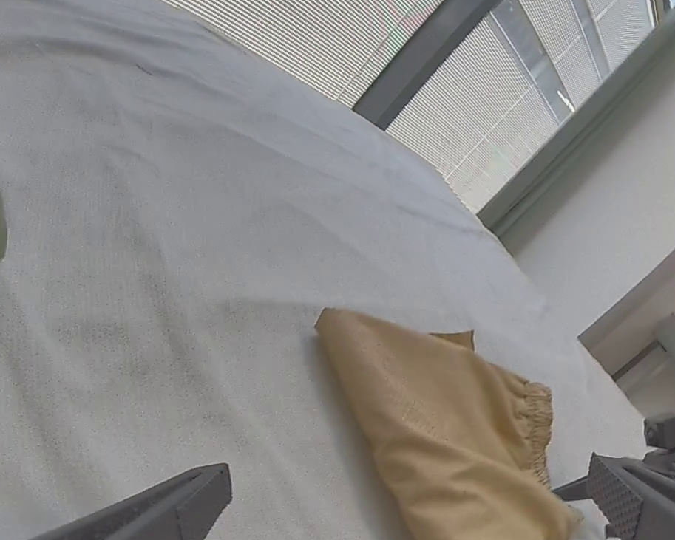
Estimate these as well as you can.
1. Estimate how far from the lens pixel (551, 202) is. Give it in cm.
approximately 187 centimeters
2. Which is nearest the camera out of pixel (122, 400) and pixel (80, 187)?
pixel (122, 400)
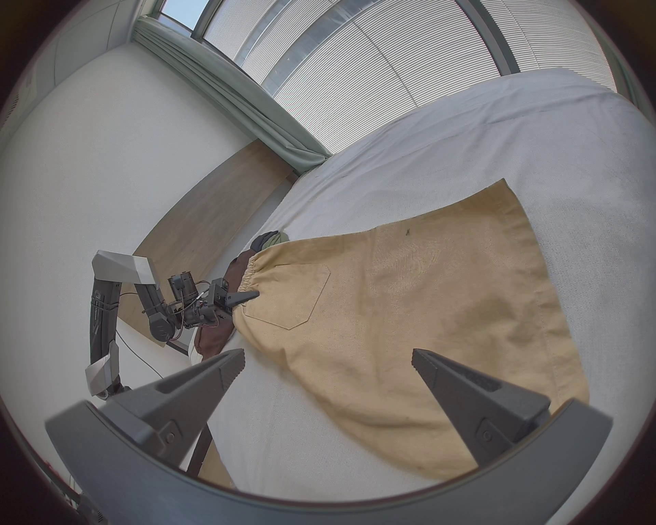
3. Estimate how far from the lens pixel (472, 251) is. Give it in cm.
approximately 15 centimeters
4. Which is nearest the camera out of pixel (212, 271) and pixel (463, 347)?
pixel (463, 347)
